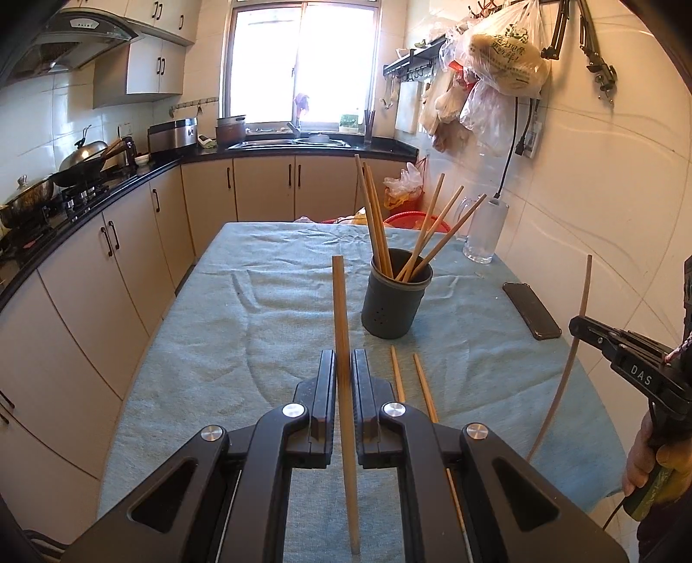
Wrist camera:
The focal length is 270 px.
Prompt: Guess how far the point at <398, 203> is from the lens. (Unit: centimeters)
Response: 132.8 centimeters.

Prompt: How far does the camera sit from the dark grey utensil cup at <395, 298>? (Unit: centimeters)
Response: 31.8 centimeters.

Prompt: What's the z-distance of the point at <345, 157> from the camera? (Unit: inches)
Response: 54.2 inches.

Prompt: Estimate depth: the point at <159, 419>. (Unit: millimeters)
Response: 217 millimeters.

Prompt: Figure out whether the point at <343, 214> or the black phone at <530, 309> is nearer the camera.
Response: The black phone at <530, 309>.

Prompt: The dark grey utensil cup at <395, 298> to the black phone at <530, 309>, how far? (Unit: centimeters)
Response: 33.2 centimeters.

